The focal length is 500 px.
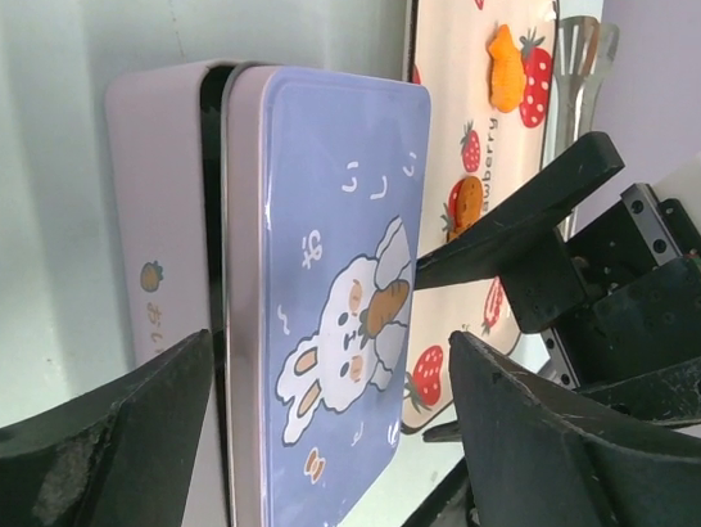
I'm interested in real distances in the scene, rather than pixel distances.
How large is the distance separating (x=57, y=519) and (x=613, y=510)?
2.85 inches

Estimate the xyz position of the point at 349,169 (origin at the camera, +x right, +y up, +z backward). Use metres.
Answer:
(0.000, 0.032, -0.175)

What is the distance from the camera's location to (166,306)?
0.166 meters

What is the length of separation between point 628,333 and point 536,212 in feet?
0.218

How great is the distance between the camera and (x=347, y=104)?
166mm

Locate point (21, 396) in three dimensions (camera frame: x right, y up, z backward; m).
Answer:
(-0.108, -0.044, -0.158)

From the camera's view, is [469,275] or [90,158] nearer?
[90,158]

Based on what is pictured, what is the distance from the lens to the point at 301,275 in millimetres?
163

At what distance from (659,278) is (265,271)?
0.541 ft

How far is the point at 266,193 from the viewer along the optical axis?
14.3 cm

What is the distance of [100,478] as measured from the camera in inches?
3.01

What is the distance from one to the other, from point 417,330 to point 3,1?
30.3cm

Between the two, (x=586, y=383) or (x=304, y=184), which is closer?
(x=304, y=184)

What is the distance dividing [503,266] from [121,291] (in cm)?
19.8

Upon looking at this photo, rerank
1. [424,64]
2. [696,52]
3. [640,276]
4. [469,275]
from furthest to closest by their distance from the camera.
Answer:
[696,52]
[424,64]
[469,275]
[640,276]

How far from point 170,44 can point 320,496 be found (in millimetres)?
183

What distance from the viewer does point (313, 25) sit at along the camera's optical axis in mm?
243

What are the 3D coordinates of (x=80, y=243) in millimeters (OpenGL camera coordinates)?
(-92, 7, -168)

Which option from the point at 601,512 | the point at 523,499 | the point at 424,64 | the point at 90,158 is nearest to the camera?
the point at 601,512

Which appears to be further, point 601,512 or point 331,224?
point 331,224

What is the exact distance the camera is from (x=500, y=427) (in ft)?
0.337

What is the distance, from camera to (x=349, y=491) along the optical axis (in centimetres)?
22.0

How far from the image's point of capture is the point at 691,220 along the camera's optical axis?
0.215 metres
